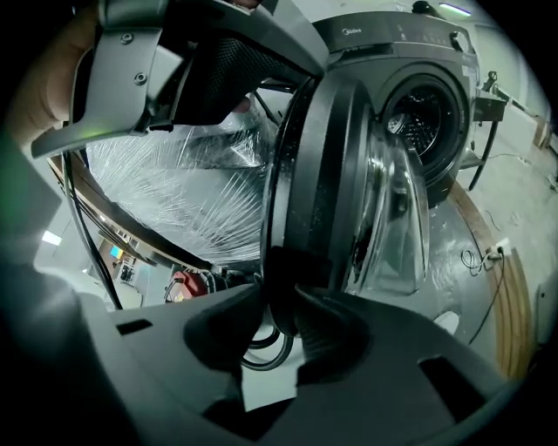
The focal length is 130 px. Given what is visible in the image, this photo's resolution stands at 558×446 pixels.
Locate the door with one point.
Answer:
(349, 175)

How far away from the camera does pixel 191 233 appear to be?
442 mm

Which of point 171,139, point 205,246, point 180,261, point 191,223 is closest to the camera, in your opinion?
point 171,139

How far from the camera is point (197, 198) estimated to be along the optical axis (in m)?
0.325

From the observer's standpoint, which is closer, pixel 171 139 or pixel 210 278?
pixel 171 139

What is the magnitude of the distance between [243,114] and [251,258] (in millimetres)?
529

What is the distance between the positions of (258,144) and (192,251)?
22.73 inches

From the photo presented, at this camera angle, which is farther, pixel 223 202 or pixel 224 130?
pixel 223 202

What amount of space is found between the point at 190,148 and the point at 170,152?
5.5cm

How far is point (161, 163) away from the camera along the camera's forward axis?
0.245 meters

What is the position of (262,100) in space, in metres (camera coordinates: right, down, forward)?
(-0.108, -0.820, 0.703)

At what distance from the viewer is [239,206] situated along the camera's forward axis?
36.1 cm

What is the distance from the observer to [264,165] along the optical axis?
322mm

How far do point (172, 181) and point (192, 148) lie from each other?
11.0cm

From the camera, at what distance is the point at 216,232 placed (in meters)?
0.426

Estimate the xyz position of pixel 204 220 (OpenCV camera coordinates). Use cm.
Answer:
(-23.6, 0.0, 38.5)

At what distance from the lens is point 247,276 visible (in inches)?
33.35

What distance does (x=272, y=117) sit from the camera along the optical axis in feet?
2.609
